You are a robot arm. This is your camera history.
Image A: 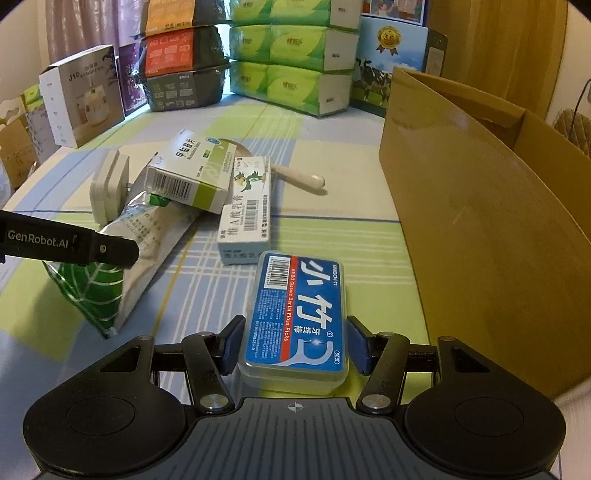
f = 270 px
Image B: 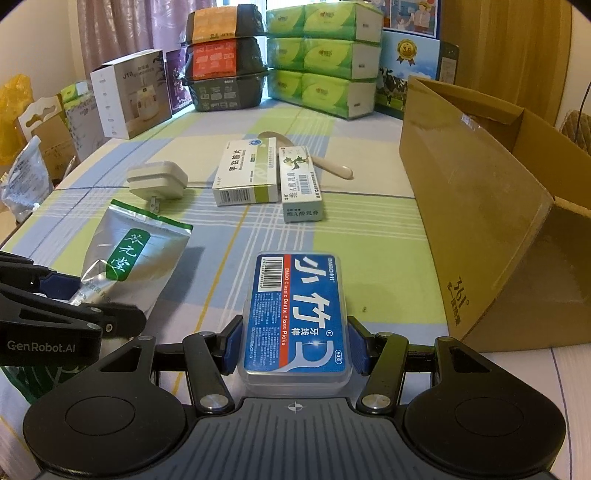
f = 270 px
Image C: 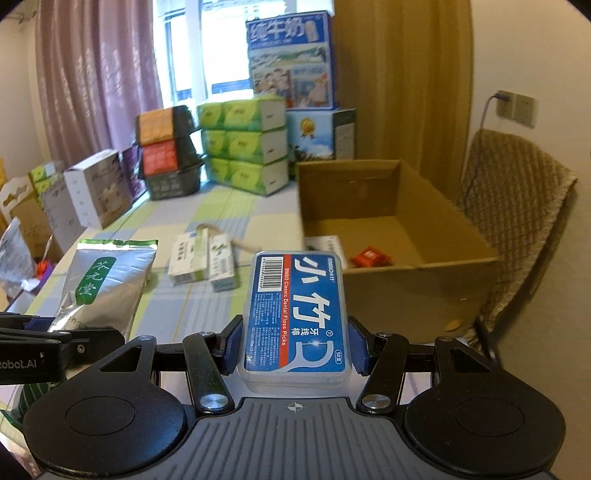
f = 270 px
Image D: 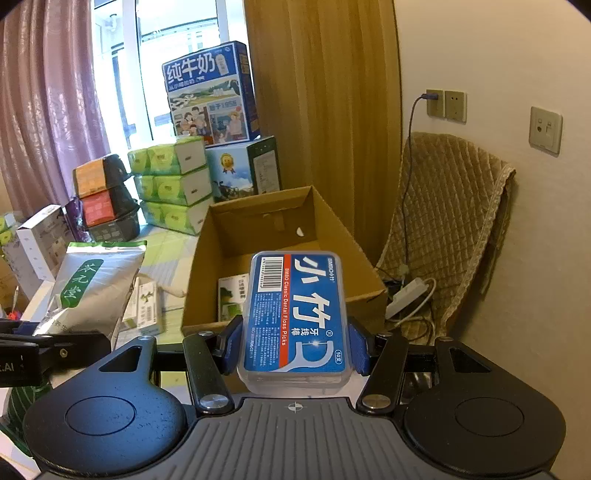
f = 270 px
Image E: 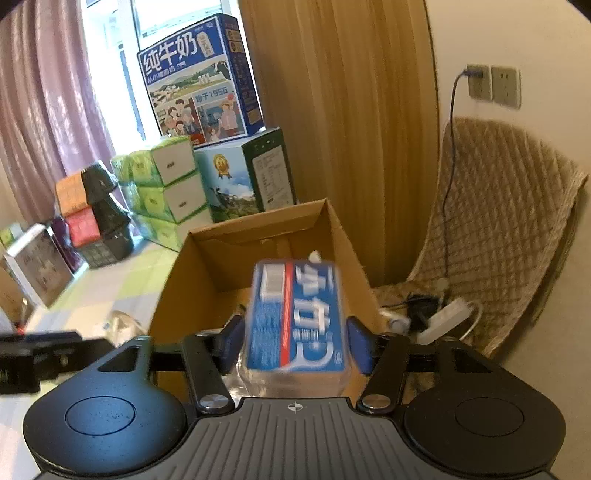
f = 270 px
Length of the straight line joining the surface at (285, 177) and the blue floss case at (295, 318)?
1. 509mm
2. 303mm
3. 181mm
1
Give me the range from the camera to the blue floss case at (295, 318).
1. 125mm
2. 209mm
1
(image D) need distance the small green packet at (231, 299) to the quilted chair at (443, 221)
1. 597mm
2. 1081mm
1
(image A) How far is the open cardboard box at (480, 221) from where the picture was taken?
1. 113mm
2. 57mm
1
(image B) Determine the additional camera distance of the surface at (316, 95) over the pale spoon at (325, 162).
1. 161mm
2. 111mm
1
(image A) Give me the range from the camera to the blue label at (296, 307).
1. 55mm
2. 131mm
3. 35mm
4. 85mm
2
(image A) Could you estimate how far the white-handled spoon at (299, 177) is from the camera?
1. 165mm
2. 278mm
2
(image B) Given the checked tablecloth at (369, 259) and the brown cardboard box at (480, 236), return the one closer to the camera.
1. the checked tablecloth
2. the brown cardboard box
2
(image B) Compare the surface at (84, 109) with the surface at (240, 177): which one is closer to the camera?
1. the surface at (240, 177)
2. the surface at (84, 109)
1
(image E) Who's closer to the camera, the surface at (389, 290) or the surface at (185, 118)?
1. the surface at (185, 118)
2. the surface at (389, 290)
1
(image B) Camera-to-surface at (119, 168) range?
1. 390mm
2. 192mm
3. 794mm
1
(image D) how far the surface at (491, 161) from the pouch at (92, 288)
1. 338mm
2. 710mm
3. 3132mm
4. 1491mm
2
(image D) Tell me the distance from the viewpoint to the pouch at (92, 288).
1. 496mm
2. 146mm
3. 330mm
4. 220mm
2
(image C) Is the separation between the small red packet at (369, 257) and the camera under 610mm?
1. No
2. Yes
2
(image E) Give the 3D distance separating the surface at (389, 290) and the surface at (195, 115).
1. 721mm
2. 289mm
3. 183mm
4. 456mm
1
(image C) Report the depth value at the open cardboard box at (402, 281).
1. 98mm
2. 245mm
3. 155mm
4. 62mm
2
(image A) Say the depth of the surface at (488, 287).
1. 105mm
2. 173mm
1
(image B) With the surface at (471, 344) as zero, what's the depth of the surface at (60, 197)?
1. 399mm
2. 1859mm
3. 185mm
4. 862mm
3
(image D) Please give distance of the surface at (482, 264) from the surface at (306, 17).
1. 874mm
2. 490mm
1
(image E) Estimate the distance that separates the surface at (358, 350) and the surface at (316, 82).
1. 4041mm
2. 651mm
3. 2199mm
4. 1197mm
2
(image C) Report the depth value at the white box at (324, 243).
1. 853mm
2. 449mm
2
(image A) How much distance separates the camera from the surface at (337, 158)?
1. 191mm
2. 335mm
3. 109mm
2
